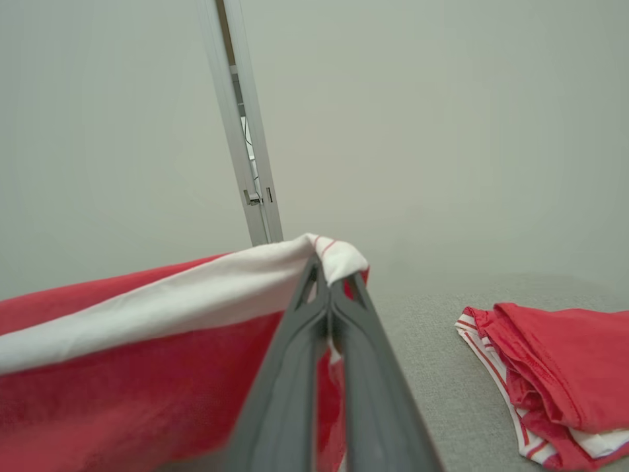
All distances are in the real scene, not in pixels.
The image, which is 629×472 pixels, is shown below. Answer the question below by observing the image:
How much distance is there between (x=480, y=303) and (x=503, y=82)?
0.477 m

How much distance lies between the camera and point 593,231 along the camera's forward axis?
2.360 feet

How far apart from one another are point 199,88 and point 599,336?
29.28 inches

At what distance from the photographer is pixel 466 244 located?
0.749 m

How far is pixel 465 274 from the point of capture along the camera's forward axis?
30.34 inches

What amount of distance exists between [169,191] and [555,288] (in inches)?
29.76

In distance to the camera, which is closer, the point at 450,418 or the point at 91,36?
the point at 450,418

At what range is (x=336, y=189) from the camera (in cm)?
72.9

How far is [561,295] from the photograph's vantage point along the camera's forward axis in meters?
0.431

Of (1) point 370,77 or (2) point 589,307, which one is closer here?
(2) point 589,307

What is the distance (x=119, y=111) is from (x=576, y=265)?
1091 mm

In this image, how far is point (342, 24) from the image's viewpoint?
624 millimetres

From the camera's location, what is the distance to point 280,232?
770mm

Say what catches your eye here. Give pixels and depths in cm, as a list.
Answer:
- folded red garment (590, 367): 25.7 cm

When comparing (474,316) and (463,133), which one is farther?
(463,133)

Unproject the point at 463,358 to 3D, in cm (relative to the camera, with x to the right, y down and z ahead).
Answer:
(15.3, 12.6, 33.1)

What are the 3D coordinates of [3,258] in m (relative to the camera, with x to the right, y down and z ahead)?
(-0.808, 0.058, 0.835)

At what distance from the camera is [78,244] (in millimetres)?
807
